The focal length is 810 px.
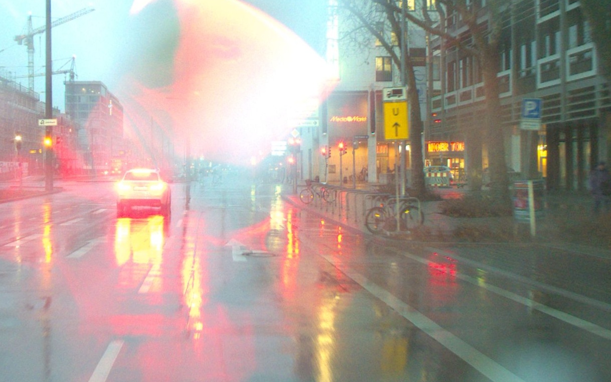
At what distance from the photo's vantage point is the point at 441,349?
19734mm

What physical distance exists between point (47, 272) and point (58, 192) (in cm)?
478

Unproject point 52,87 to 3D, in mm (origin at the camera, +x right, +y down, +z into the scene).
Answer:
(-15656, -6104, 49086)

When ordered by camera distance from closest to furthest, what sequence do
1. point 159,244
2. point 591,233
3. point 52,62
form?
1. point 591,233
2. point 159,244
3. point 52,62

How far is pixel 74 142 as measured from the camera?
49.7m

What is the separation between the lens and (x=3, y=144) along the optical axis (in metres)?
48.4

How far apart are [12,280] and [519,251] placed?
38102mm

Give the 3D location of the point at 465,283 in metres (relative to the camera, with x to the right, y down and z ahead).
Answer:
(3.56, 1.97, 18.38)

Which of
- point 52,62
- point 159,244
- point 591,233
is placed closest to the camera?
point 591,233

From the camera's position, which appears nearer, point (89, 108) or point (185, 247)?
point (185, 247)

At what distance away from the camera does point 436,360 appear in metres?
19.7

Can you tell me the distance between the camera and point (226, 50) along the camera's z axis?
50442 mm

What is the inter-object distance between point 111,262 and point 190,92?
2364cm

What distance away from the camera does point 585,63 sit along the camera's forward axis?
17709 mm

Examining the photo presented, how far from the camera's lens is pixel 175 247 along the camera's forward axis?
94.2ft

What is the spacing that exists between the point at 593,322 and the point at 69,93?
44.6 m

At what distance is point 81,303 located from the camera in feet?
163

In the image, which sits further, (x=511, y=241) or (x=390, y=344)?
(x=390, y=344)

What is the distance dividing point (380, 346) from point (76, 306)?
33.6m

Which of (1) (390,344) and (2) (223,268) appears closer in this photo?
(1) (390,344)

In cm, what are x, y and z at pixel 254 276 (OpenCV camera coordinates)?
(-326, 516, 5127)

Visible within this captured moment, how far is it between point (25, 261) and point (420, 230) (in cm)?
3578

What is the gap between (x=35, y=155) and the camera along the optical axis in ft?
161
